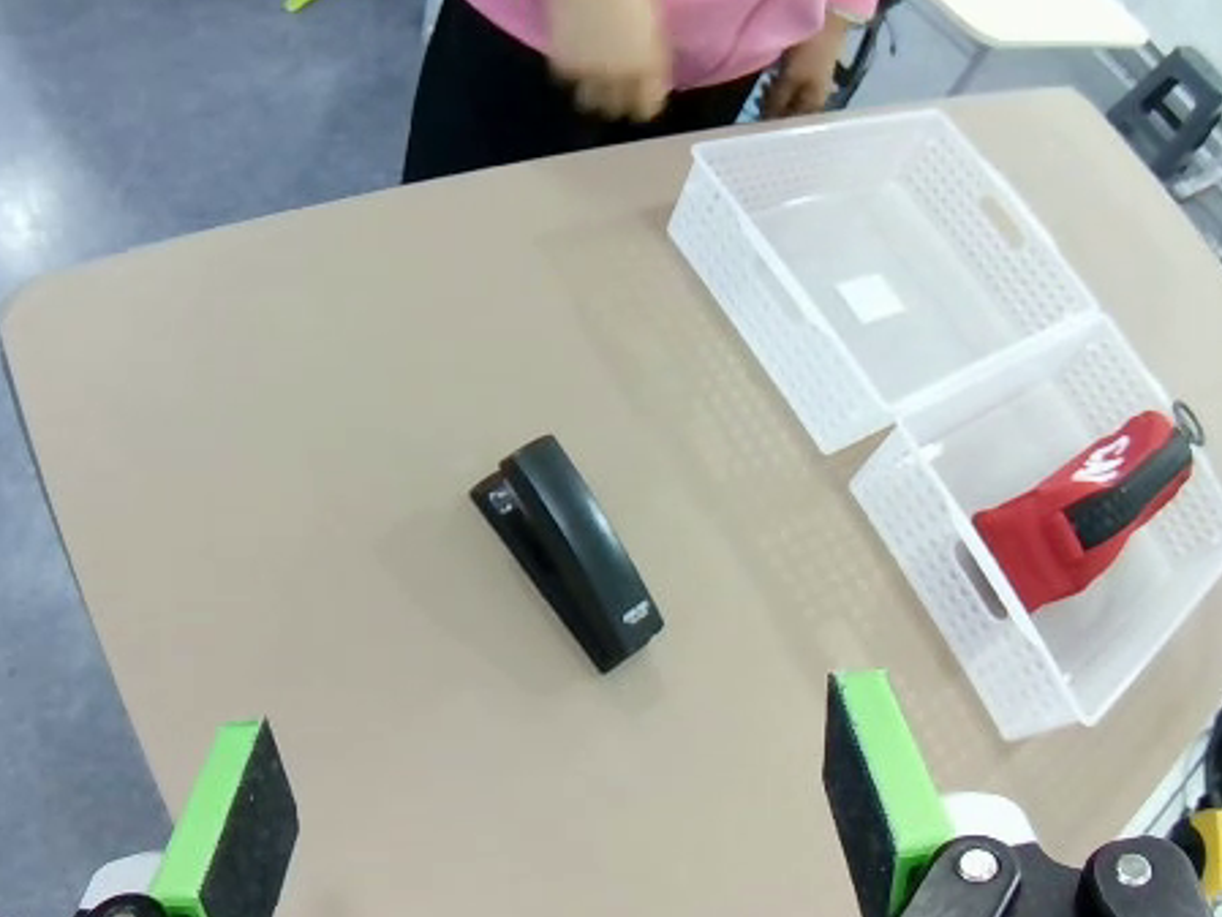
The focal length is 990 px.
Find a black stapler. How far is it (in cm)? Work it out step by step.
Position in the image: (540, 507)
Edge pixels: (506, 458), (639, 647)
Span in pixels = √((639 - 506)² + (647 - 458)²) = 231 px
Real span ≈ 11.2 cm
Depth = focal length × real span / span in pixels = 990 × 11.2 / 231 = 48.0 cm
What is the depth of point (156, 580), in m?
0.454
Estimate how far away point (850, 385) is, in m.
0.553
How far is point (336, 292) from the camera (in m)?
0.566
